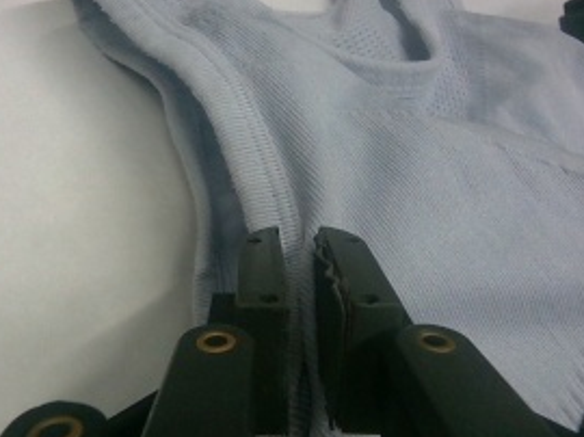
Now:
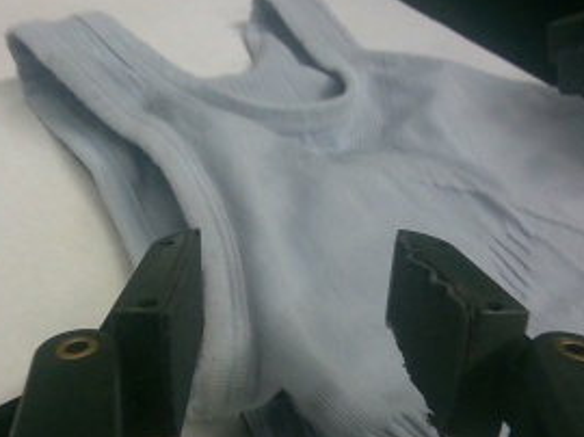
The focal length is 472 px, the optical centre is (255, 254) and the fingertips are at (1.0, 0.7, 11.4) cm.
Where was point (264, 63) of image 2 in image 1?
[347, 6]
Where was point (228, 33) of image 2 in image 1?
out of view
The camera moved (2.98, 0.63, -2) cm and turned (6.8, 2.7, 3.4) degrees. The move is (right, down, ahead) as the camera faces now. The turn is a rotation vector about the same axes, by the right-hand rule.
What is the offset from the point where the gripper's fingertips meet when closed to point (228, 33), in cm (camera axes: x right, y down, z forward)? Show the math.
In image 1: out of view, so can't triangulate
Estimated depth ≈ 31.9 cm
Right of the camera = (x - centre x) * depth / focal length = (228 - 255) * 31.9 / 472 = -1.8 cm
Down from the camera = (y - centre y) * depth / focal length = (33 - 254) * 31.9 / 472 = -14.9 cm
Offset = (right, down, depth) - fingertips = (-1.8, -14.9, 31.9) - (1.0, 0.7, 11.4) = (-2.8, -15.6, 20.5) cm
Between the fingers? no
